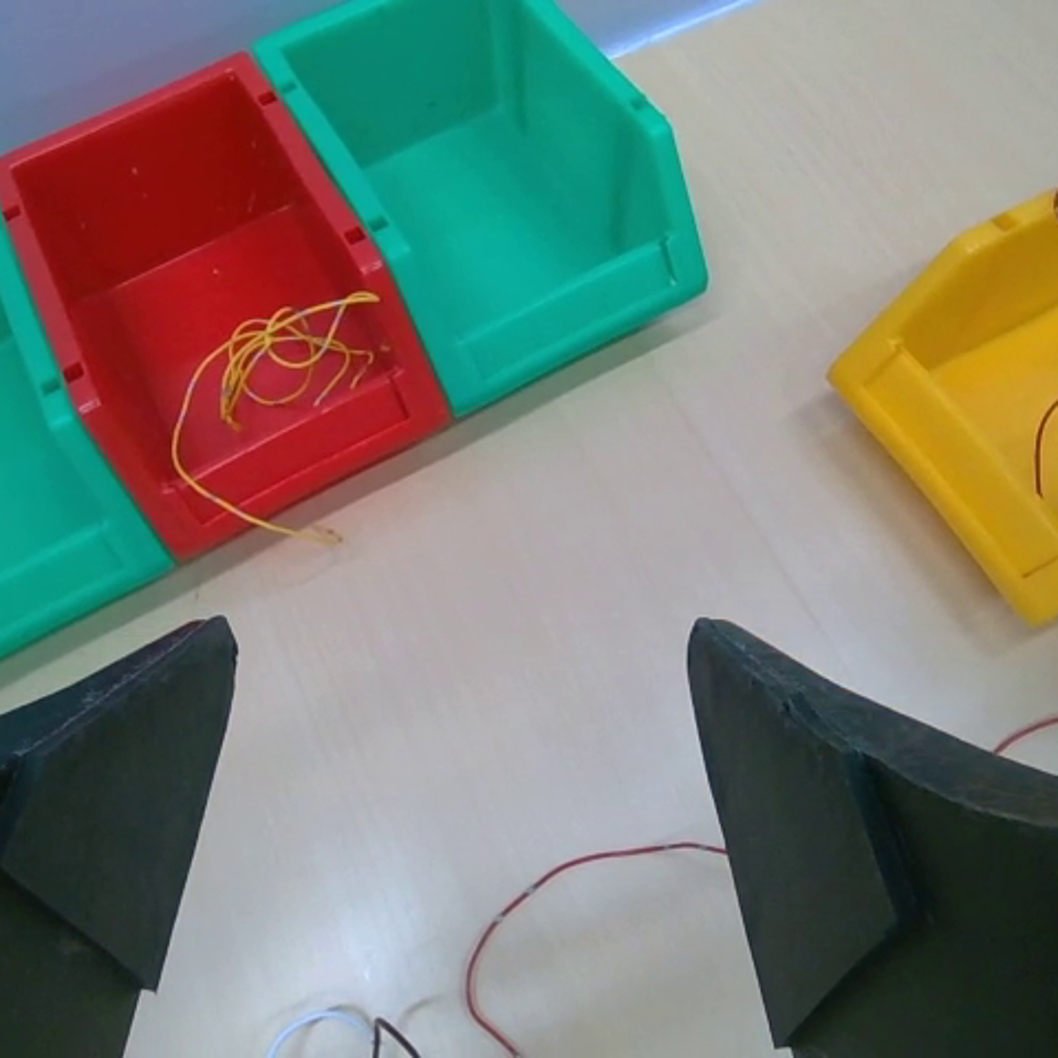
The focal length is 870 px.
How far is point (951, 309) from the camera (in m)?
0.313
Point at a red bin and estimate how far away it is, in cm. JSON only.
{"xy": [175, 219], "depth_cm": 40.2}
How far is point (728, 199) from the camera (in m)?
0.405
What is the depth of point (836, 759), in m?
0.088
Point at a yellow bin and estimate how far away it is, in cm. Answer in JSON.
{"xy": [1019, 314], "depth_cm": 34.7}
